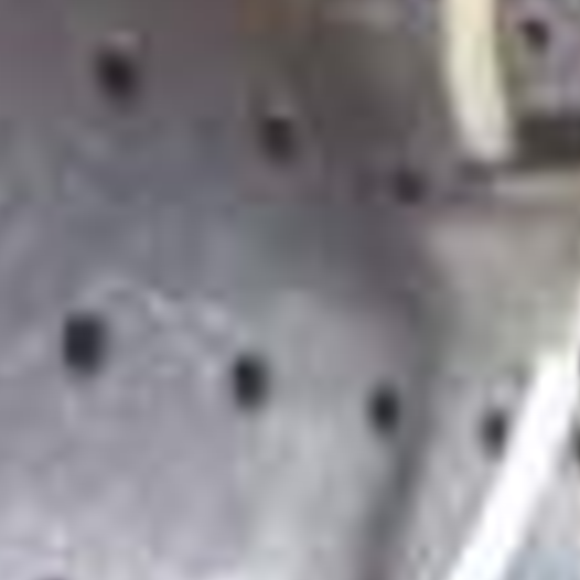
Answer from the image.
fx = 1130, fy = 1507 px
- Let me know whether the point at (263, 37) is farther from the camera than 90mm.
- yes
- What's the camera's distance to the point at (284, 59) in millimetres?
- about 145mm
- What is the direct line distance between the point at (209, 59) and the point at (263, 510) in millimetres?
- about 44mm
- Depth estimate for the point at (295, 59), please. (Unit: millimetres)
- about 146mm
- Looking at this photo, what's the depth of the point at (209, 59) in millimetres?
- about 138mm
